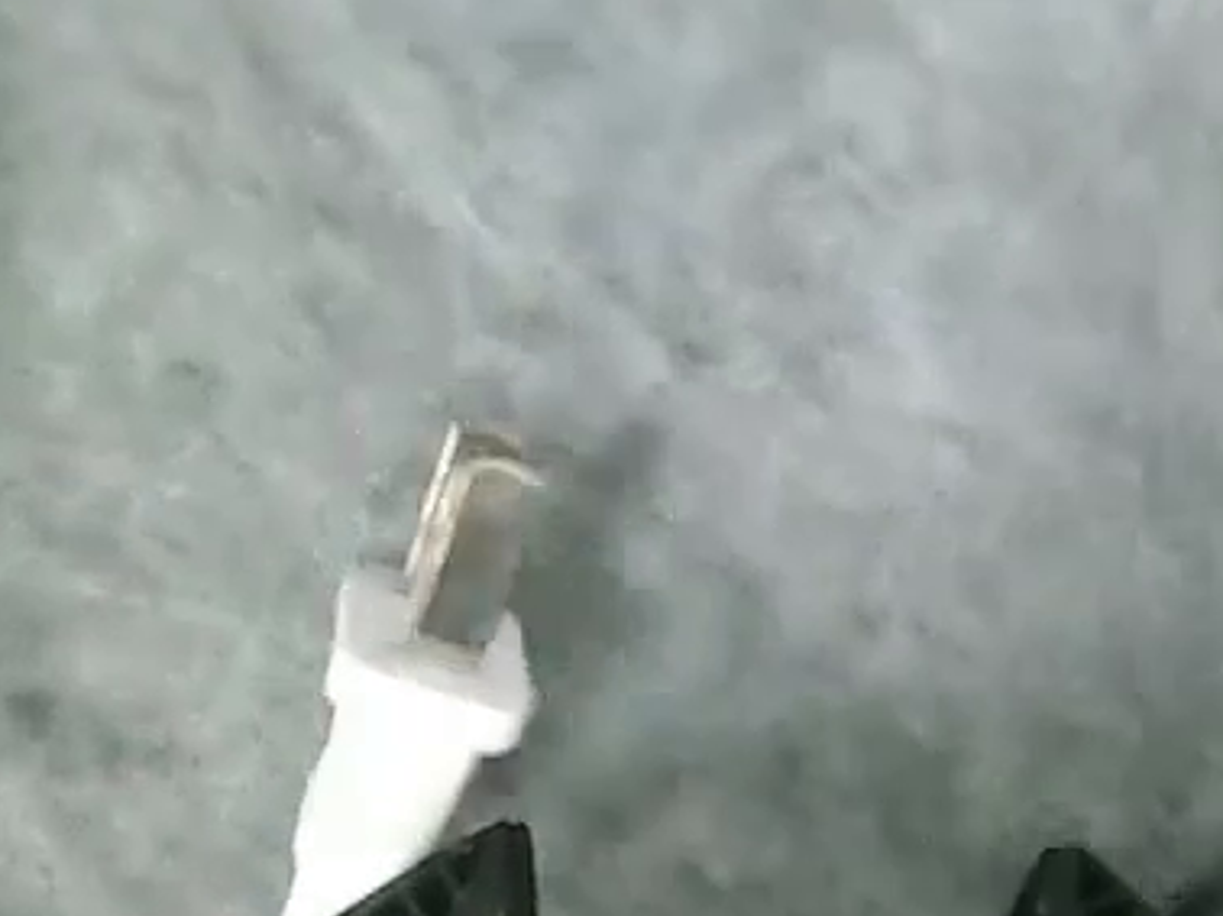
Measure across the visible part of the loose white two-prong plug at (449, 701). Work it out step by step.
Physical size ≈ 1.7 cm
Edge pixels: (324, 679), (528, 716)
Apparent size = √((528 - 324)² + (716 - 679)²) = 207 px
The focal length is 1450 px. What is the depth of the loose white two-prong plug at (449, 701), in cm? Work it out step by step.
Distance from the camera = focal length · physical size / apparent size = 1450 · 1.7 / 207 = 11.9 cm
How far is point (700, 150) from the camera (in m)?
0.116
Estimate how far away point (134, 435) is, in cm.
11.9
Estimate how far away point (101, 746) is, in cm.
12.5
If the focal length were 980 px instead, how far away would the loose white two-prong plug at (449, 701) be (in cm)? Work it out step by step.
Distance from the camera = focal length · physical size / apparent size = 980 · 1.7 / 207 = 8.0 cm
